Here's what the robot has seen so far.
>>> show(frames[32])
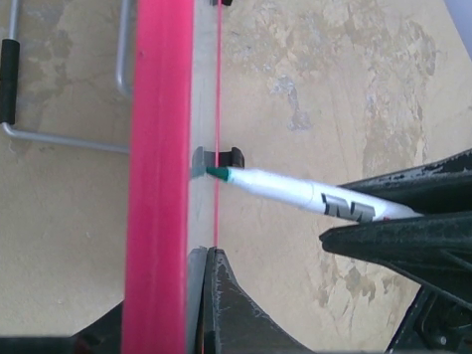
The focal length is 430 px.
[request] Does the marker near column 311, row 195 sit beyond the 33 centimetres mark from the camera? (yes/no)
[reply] No.
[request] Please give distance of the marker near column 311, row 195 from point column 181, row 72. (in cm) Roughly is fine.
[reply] Roughly 8 centimetres in a straight line.
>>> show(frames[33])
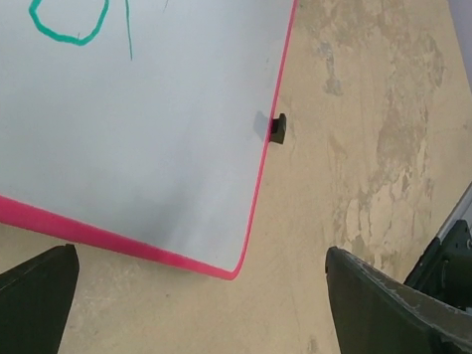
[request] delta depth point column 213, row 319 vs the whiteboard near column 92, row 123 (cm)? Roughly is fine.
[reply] That's about 20 centimetres.
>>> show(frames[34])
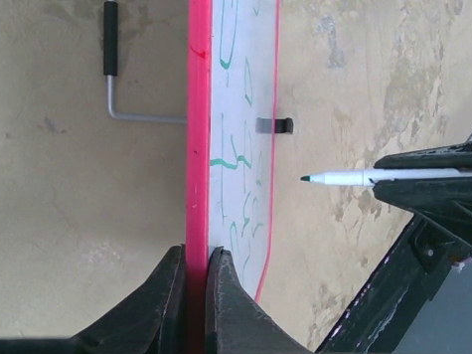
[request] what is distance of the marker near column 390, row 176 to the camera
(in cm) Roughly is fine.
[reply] I'd estimate 23 centimetres.
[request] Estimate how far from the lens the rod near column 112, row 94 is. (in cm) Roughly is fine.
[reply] Looks like 32 centimetres.
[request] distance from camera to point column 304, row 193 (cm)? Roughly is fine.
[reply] Depth: 45 centimetres.
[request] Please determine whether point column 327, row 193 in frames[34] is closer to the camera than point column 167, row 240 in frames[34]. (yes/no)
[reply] No.
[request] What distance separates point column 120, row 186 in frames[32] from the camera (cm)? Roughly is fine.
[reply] About 30 centimetres from the camera.
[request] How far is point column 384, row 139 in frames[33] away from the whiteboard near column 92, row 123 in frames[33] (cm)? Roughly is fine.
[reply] It comes to 44 centimetres.
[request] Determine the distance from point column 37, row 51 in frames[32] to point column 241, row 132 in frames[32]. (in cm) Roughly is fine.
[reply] About 17 centimetres apart.
